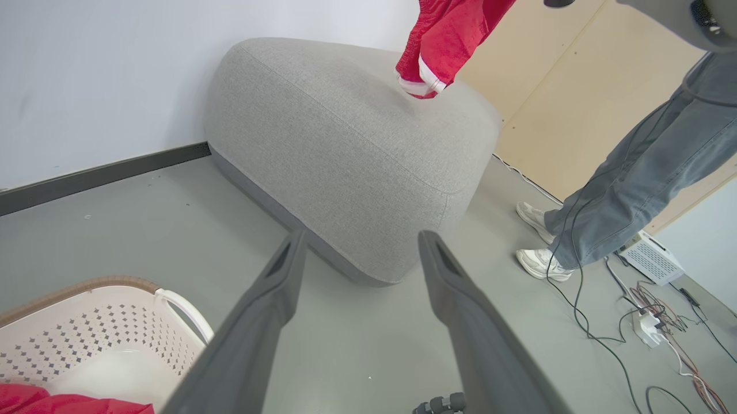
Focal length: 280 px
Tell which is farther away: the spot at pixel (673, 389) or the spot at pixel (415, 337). That would be the spot at pixel (673, 389).
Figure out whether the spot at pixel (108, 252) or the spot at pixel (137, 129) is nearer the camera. Closer: the spot at pixel (108, 252)
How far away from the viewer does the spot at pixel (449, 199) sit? Looks like 46.1cm.
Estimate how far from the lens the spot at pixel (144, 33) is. Maybe 42.9cm.
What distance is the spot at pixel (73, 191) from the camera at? The spot at pixel (73, 191) sits about 49.7cm away.
